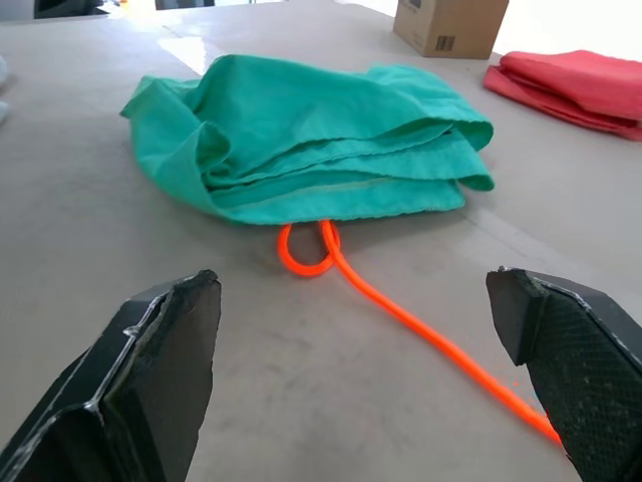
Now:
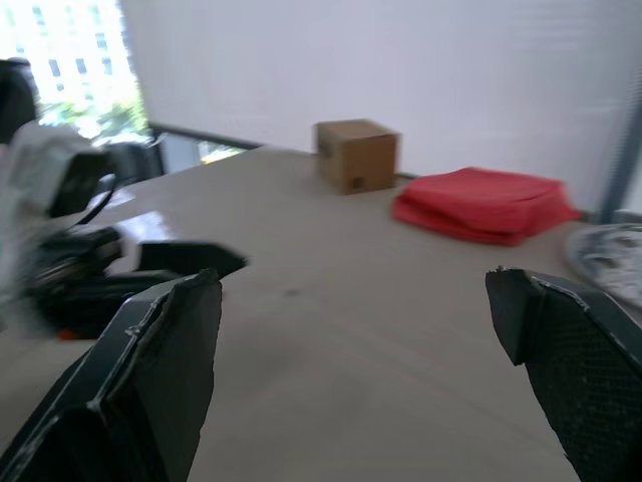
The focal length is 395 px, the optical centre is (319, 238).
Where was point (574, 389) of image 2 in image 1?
on the gripper
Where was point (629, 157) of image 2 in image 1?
out of view
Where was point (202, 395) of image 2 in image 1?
on the gripper
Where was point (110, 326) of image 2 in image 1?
on the gripper
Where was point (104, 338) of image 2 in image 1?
on the gripper
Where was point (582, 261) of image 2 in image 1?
out of view
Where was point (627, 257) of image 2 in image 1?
out of view
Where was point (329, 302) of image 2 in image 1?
hidden
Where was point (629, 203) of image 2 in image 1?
out of view
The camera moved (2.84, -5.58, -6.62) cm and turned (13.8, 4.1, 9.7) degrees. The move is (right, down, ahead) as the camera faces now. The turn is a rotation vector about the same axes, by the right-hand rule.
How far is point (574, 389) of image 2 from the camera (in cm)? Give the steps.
Match in image 1: it moves with the camera, so can't triangulate
Estimated depth ≈ 7.2 cm
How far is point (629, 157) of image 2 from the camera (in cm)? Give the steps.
Match in image 1: out of view, so can't triangulate
Estimated depth ≈ 52.7 cm
